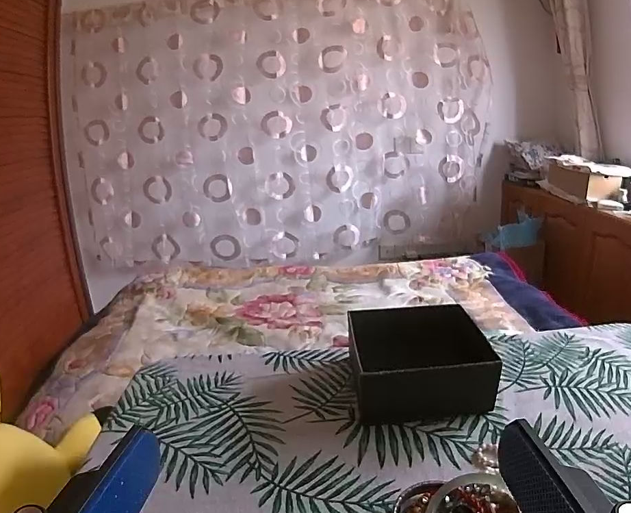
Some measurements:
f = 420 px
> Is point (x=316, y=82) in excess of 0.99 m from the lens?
Yes
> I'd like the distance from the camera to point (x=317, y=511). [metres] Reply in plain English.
Depth: 0.26 m.
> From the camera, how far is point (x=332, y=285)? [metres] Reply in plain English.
Close to 1.46 m.
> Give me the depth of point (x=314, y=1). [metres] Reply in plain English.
It's about 1.94 m away.
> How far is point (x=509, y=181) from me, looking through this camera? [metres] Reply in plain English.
Roughly 2.22 m from the viewpoint.
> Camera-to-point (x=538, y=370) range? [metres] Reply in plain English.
Maybe 0.40 m.
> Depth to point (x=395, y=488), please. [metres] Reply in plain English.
Looks like 0.27 m.
